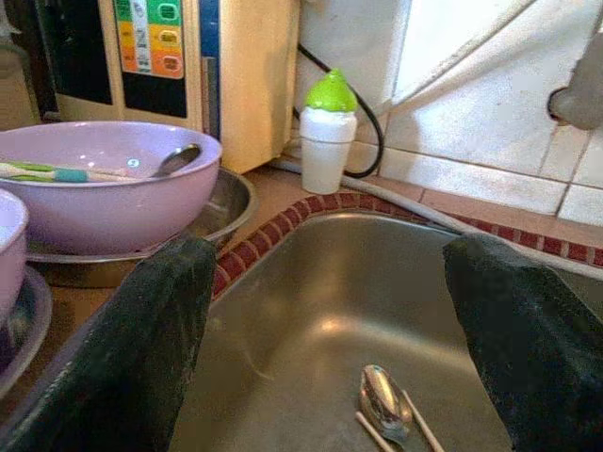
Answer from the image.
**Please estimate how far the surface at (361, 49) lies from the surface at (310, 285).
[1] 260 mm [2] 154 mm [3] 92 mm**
[1] 260 mm

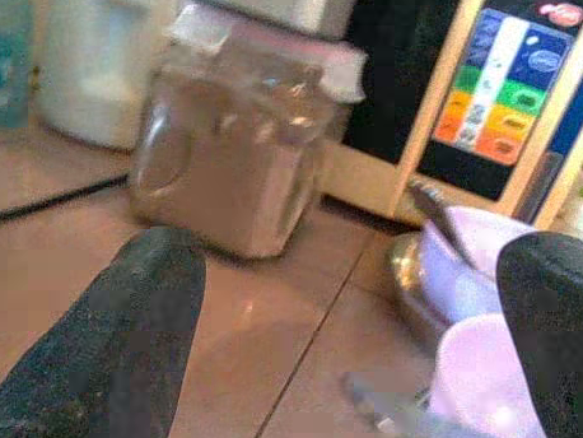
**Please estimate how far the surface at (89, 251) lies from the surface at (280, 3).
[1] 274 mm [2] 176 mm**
[2] 176 mm

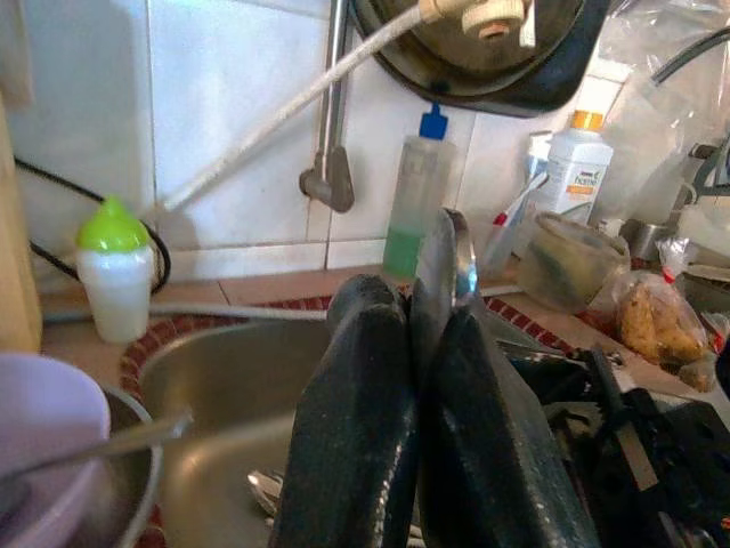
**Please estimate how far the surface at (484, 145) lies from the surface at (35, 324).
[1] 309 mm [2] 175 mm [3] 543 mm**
[3] 543 mm

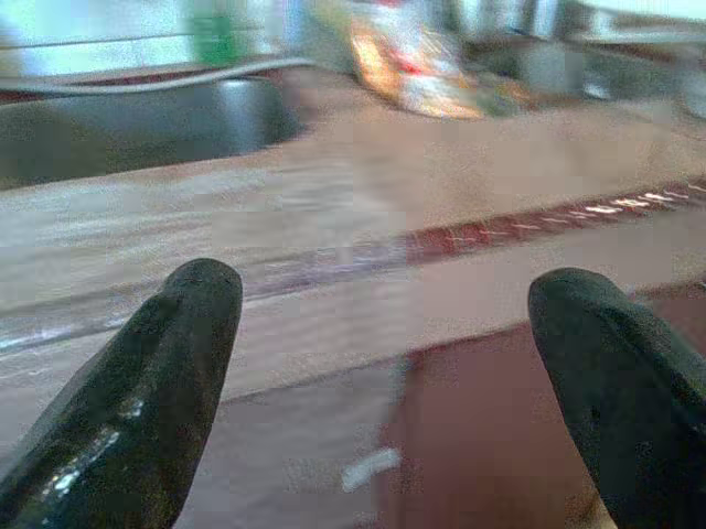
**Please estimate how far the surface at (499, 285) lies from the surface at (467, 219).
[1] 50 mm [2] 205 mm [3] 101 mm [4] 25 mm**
[1] 50 mm

